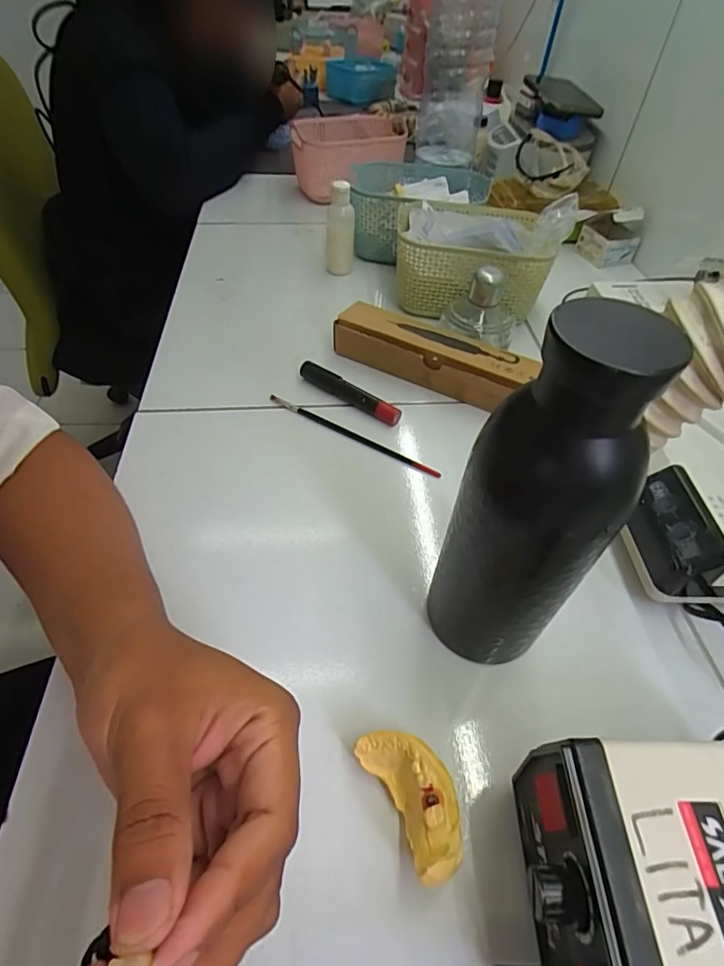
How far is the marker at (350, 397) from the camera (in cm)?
44.6
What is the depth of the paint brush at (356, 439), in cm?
41.8
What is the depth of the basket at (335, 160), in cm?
76.8
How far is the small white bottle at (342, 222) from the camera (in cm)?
57.6
